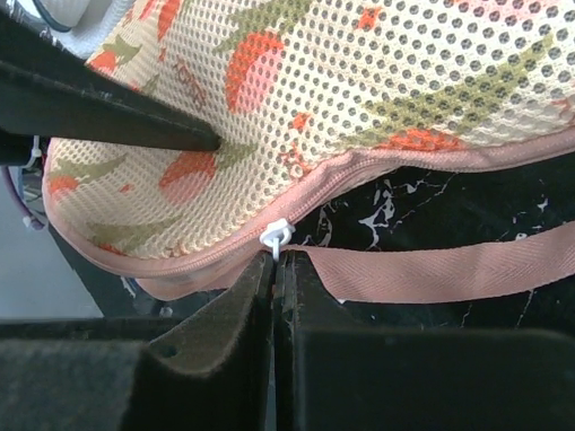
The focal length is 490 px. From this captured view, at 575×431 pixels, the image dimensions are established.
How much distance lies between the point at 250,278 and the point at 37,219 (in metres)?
0.436

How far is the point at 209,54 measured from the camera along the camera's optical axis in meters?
0.156

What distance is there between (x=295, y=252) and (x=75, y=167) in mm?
113

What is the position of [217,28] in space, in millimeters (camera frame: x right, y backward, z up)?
(-22, -154, 59)

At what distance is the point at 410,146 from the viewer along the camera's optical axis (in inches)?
4.58

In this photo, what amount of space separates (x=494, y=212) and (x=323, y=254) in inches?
2.73

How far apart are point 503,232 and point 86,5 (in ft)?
0.812

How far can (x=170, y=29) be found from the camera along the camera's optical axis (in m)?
0.175

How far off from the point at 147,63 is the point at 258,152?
6.9 cm

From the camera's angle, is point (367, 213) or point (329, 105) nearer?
point (329, 105)

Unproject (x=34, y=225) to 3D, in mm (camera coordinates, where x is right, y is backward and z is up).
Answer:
(-248, -488, -9)

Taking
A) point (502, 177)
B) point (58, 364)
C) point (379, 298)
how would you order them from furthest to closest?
point (379, 298)
point (502, 177)
point (58, 364)

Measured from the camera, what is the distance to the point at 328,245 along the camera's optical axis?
218mm

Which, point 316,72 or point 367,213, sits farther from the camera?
point 367,213

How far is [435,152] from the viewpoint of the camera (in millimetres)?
114

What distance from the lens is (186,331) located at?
0.085 metres

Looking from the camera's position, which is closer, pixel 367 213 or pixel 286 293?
pixel 286 293

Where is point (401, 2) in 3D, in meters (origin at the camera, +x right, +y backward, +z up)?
(0.027, -0.114, 0.050)

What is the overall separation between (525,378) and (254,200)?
114mm

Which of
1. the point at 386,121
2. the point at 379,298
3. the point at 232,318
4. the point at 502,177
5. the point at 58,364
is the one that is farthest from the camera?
the point at 379,298

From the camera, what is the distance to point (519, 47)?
99 millimetres

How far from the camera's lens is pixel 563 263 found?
149mm

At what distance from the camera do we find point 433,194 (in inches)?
7.09
